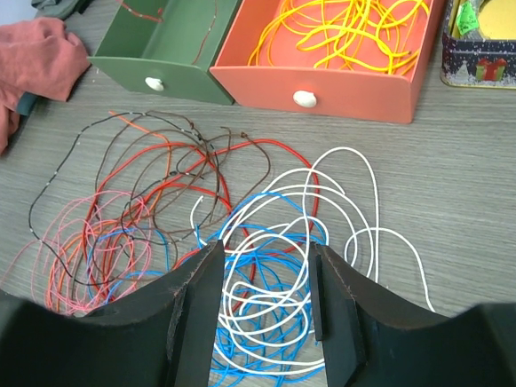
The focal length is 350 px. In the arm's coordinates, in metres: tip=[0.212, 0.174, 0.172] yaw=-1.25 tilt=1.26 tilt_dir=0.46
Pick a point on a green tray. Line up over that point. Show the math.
Green tray: at (140, 48)
Where the gripper would land: (346, 294)
Offset right in the picture: about -0.250 m
Offset up in the picture: about 0.335 m
Picture right, in the arm's axes = (cos(yaw), sin(yaw)) = (cos(-1.25), sin(-1.25)) = (0.315, -0.949)
Picture up, in the arm's axes = (-sin(yaw), cos(yaw)) = (0.949, 0.315)
Move = offset right * picture right + offset up * picture up = -0.250 * (0.315, -0.949) + 0.335 * (0.949, 0.315) = (0.239, 0.343) m
New position = tip + move = (0.212, 0.174) + (0.239, 0.343) = (0.451, 0.517) m
Distance to move = sqrt(0.239^2 + 0.343^2) = 0.418 m
Already lined up (within 0.02 m)? 0.418 >= 0.02, so no
